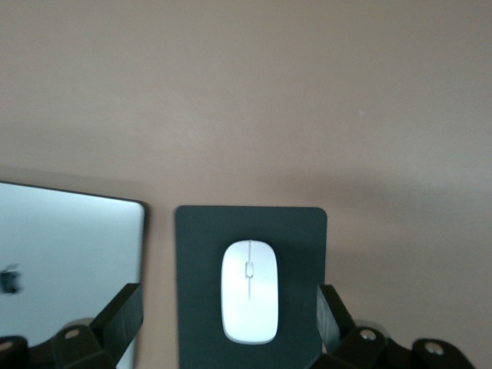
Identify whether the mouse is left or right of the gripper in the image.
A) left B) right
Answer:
B
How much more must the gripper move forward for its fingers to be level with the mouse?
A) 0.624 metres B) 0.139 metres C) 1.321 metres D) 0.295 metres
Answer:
B
